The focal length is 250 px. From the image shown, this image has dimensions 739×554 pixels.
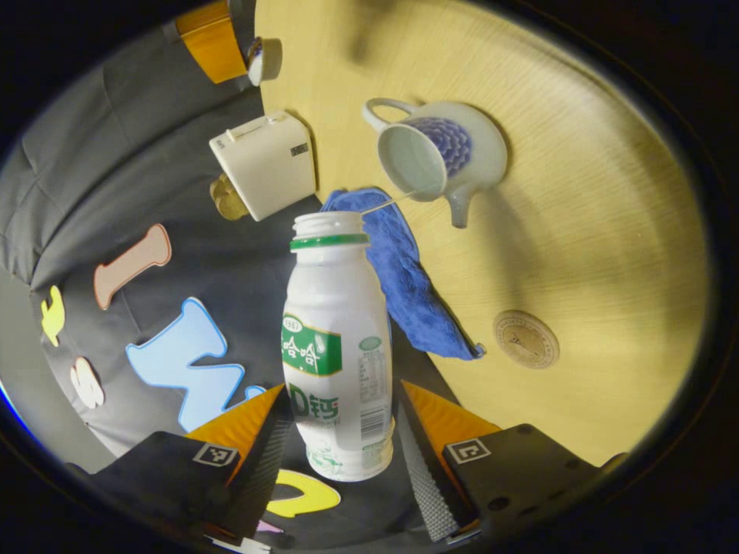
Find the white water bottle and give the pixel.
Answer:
(336, 338)

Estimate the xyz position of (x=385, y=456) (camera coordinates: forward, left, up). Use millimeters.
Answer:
(108, -13, -117)

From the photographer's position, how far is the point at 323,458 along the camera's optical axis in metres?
0.10

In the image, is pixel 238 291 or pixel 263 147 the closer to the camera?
pixel 263 147

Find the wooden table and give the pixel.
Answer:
(613,231)

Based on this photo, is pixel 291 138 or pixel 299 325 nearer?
pixel 299 325

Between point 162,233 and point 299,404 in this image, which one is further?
point 162,233

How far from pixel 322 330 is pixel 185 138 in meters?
0.56

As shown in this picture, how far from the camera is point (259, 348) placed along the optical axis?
53.2 centimetres

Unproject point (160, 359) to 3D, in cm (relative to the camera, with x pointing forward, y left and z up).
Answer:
(45.7, 55.5, -25.5)

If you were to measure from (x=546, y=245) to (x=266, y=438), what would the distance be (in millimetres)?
200

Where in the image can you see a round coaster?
(526, 338)

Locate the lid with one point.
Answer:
[257, 67]

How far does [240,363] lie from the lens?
511 mm

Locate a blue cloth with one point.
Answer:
(409, 277)

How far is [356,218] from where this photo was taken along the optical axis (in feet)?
0.33

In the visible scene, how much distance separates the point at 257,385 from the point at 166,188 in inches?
21.78

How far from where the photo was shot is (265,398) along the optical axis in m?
0.10

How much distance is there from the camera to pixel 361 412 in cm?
9.4

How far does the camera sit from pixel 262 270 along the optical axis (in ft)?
1.70

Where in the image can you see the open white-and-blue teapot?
(439, 154)

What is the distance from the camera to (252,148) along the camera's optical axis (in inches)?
11.70

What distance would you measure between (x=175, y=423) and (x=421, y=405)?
74.8cm
